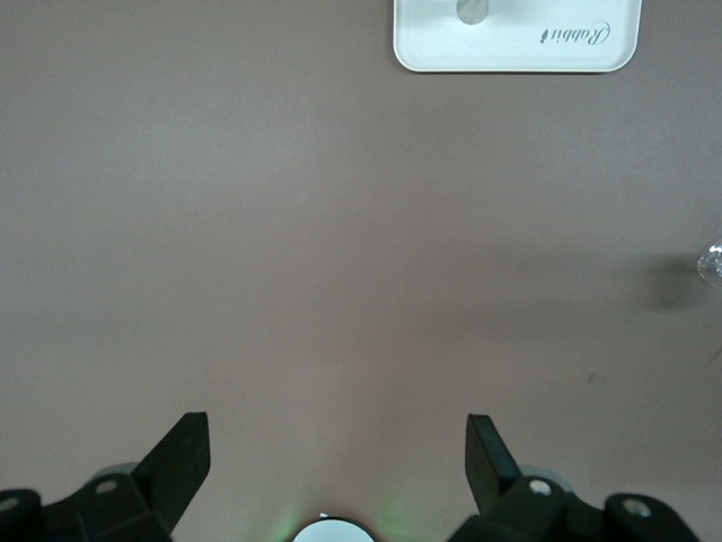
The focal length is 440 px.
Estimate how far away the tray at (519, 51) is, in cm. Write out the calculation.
True size ≈ 31.3 cm
Edges: (393, 36), (637, 36)
Size in the image = 637 - 393 = 244 px
Depth = focal length * true size / size in the image = 440 * 31.3 / 244 = 56.4 cm
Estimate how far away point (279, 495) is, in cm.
69.5
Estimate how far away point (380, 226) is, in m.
0.612
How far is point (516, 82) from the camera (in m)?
0.572
